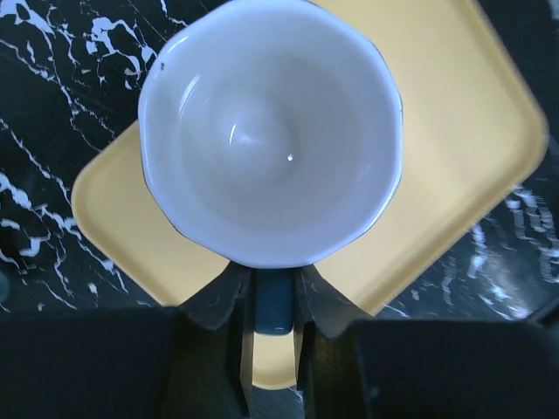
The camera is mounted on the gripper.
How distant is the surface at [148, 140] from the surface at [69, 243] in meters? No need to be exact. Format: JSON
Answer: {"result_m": 0.18}
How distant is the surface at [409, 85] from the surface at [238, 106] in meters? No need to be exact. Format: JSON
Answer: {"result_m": 0.19}
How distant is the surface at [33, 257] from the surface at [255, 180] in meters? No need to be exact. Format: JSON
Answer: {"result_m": 0.20}
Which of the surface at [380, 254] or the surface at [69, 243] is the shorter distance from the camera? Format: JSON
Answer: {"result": "surface at [69, 243]"}
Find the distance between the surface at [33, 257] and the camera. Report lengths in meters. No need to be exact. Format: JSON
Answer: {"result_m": 0.23}
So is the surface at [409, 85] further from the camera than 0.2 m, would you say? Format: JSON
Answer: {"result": true}
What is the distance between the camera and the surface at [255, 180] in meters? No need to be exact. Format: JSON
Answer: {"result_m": 0.12}
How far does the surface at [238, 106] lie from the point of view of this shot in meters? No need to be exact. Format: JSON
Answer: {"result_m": 0.11}
